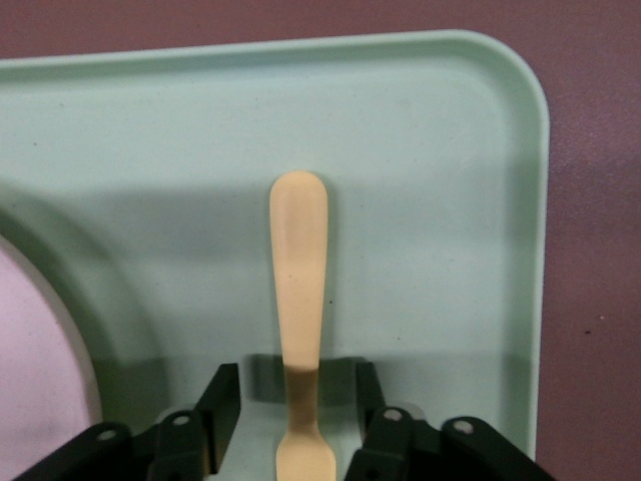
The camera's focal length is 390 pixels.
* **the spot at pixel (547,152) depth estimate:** 13.1 cm
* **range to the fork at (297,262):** 14.2 cm
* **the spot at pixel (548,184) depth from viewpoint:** 14.3 cm
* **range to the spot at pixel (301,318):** 14.5 cm
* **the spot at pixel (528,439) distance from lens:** 14.5 cm
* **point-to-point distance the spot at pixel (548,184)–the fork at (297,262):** 9.7 cm
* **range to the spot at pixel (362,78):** 14.3 cm
